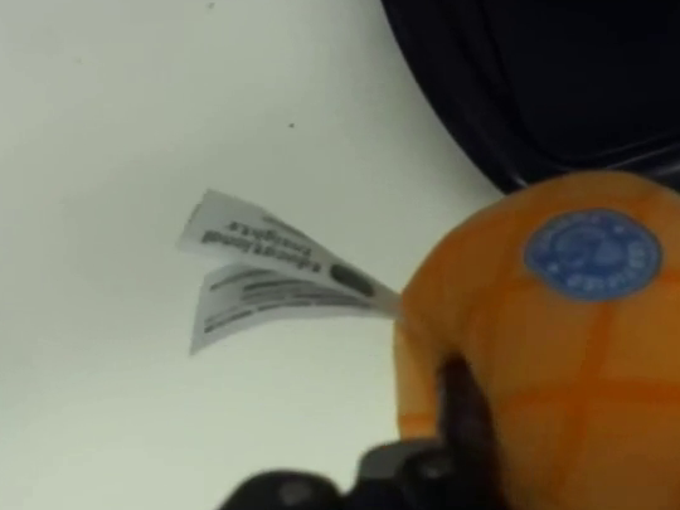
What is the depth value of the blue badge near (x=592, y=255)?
149 mm.
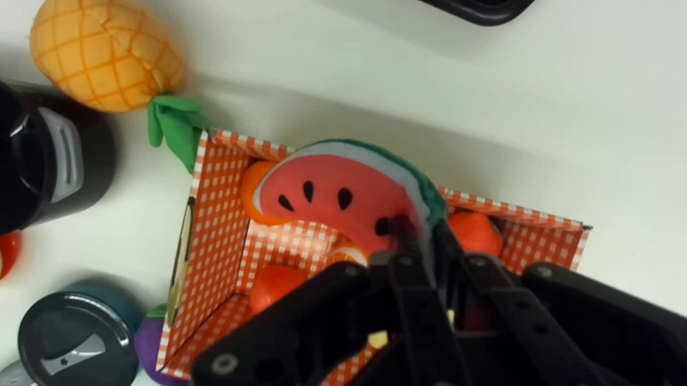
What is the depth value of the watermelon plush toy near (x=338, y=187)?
179 mm.
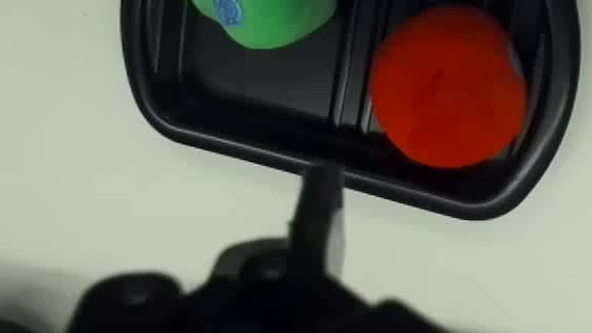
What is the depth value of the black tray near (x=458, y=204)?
411 mm.
